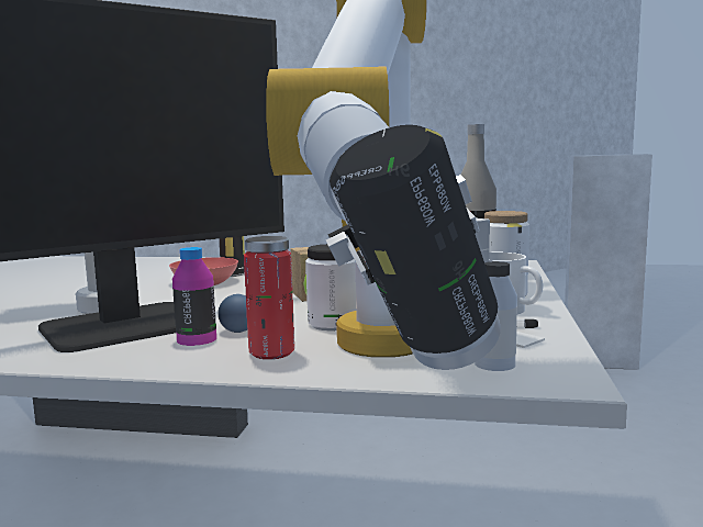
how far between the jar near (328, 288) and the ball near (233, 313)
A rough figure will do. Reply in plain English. roughly 141 millimetres
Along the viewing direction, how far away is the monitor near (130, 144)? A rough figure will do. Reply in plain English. The monitor near (130, 144) sits about 933 millimetres away.
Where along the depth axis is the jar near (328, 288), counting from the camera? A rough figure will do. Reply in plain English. That's 907 millimetres.
